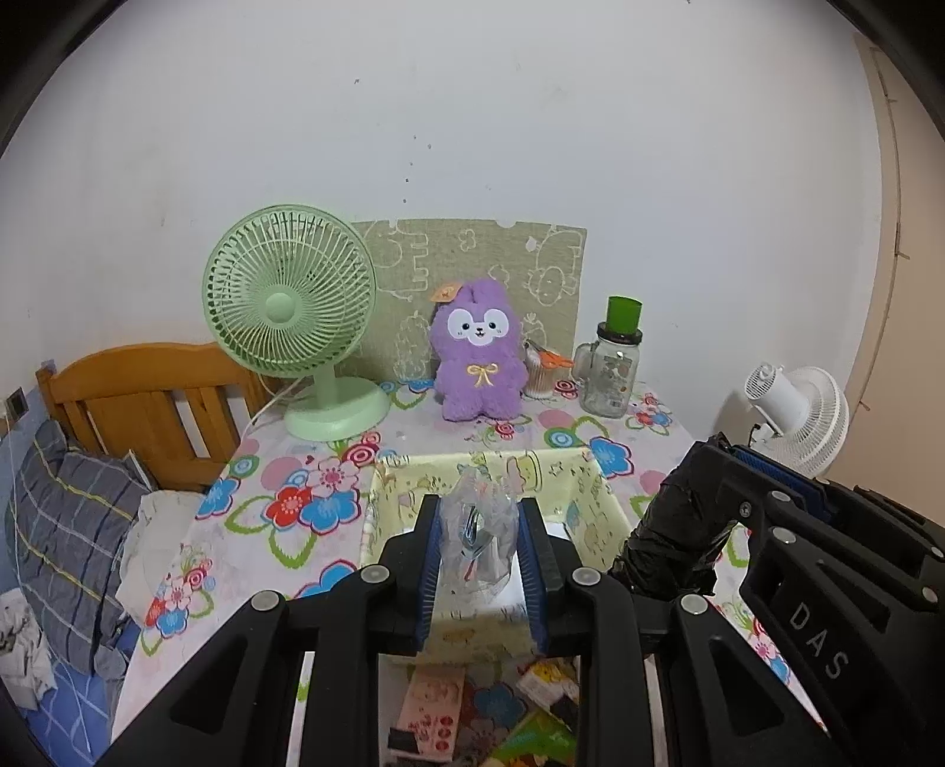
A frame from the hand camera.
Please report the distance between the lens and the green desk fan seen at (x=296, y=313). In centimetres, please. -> about 35.6 centimetres
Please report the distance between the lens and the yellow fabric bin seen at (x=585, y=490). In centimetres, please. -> about 31.8 centimetres
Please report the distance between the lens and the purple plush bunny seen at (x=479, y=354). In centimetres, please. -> about 52.4 centimetres
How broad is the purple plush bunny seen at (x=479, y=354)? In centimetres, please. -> about 13.2 centimetres
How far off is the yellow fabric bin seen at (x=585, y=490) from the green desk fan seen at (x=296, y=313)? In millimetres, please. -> about 351 millimetres
